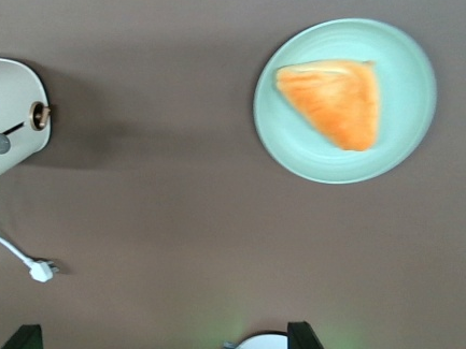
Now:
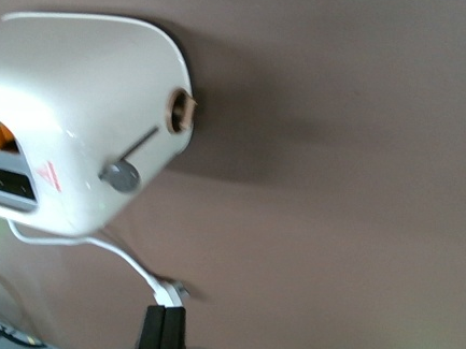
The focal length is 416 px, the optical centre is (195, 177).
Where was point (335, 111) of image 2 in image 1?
[136, 114]
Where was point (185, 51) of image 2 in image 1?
[43, 80]
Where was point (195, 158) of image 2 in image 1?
[53, 154]
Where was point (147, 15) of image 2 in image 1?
[17, 57]
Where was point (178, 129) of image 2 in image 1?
[38, 127]
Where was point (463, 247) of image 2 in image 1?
[221, 194]
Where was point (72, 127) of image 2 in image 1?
out of view
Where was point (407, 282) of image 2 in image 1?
[198, 226]
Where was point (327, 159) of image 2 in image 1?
[137, 145]
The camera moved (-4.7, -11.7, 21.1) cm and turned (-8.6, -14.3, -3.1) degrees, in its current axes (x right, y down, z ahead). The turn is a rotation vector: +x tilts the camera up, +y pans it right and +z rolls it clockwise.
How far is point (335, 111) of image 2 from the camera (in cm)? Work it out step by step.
Same point in image 1: (136, 114)
Lens distortion: small
Corrected for the turn = (136, 114) rotated by (8.6, 14.3, 3.1) degrees = (246, 48)
Shift in x = 246 − 335 = -89 px
Pixels from centre = 246 − 195 = 51 px
Depth = (focal length × move right − pixels from centre × move ahead) / shift = (416 × (-4.7) − 51 × 21.1) / (-89) = (-1955.2 − 1076.1) / (-89) = -3031.3 / (-89) = 34.1 cm
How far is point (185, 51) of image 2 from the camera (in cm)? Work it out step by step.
Same point in image 1: (43, 80)
Lens distortion: small
Corrected for the turn = (43, 80) rotated by (8.6, 14.3, 3.1) degrees = (156, 13)
Shift in y = 13 − 51 = -38 px
Pixels from centre = 13 − 177 = -164 px
Depth = (focal length × move down − pixels from centre × move ahead) / shift = (416 × (-11.7) − (-164) × 21.1) / (-38) = (-4867.2 − (-3460.4)) / (-38) = -1406.8 / (-38) = 37.0 cm
